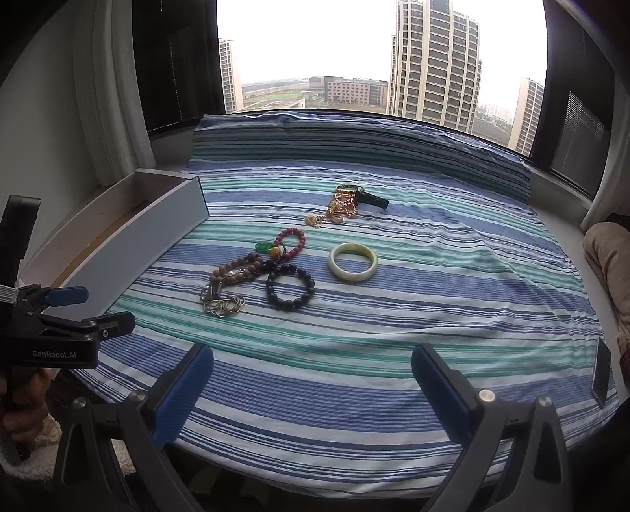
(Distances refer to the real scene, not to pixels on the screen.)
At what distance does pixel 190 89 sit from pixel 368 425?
1142 millimetres

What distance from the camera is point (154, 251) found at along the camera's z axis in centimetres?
38.3

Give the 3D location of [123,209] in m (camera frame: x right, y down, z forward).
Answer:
(-0.534, -0.176, 0.516)

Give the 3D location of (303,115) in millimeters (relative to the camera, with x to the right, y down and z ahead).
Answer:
(-26, -492, 650)

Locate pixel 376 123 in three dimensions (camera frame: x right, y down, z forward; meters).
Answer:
(0.194, -0.444, 0.611)

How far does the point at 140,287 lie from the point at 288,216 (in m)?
0.313

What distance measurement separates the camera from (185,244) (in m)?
0.423

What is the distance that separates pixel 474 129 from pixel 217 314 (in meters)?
0.987

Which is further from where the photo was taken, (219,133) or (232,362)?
(219,133)

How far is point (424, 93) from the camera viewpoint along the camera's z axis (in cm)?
60.2

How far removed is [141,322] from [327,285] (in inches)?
11.65

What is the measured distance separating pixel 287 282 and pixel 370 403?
0.669ft

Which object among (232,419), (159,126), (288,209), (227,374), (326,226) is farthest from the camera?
(159,126)

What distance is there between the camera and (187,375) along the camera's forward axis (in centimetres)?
8.4

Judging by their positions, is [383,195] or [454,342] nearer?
[454,342]

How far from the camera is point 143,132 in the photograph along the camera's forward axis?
2.153 ft

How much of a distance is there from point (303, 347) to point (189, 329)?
0.161 m

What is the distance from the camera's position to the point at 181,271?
1.220 ft

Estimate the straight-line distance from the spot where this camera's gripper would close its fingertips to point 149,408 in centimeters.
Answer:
9.1

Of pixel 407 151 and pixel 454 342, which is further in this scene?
pixel 407 151

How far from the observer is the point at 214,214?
1.612ft

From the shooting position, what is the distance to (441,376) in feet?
0.262

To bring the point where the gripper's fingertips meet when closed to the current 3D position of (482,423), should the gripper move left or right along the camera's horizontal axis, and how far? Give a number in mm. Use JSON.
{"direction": "right", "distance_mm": 51}

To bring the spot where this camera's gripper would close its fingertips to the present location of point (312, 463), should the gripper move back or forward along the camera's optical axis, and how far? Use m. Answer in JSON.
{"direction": "forward", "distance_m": 0.059}

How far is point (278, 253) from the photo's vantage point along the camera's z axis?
385 mm

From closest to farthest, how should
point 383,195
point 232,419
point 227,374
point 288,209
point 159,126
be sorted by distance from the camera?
1. point 232,419
2. point 227,374
3. point 288,209
4. point 383,195
5. point 159,126

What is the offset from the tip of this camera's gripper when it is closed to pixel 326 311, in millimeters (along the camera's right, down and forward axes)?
(18, 16, 191)
